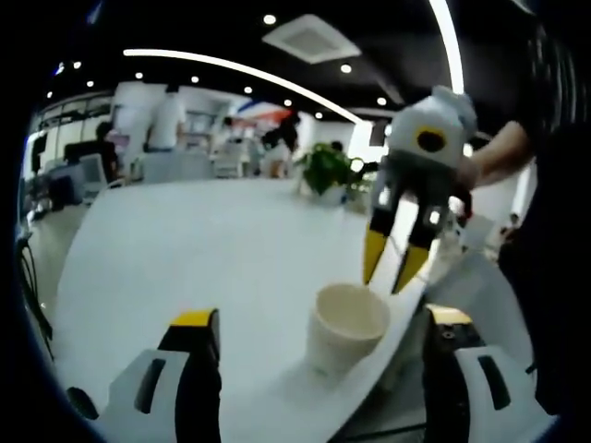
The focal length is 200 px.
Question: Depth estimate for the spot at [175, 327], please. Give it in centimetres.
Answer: 7.0 centimetres

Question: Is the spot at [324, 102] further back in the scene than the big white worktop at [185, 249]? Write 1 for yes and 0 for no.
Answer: 1

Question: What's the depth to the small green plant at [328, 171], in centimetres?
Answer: 85.5 centimetres

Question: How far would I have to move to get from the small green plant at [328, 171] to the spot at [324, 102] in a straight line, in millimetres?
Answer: 4601 millimetres

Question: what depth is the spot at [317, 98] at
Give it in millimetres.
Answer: 4047 millimetres

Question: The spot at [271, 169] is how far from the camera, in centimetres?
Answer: 206.0 centimetres

